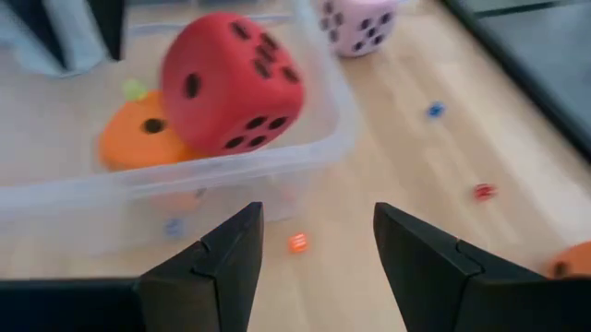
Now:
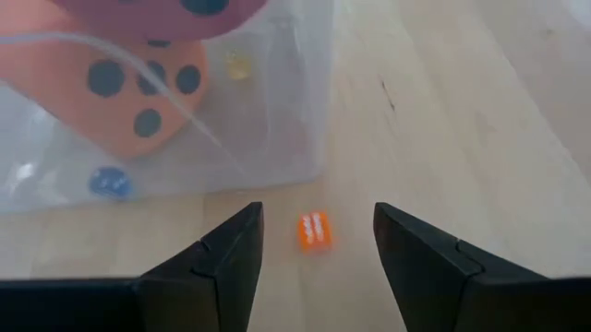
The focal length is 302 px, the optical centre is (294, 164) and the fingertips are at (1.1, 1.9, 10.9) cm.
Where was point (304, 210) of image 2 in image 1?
[290, 234]
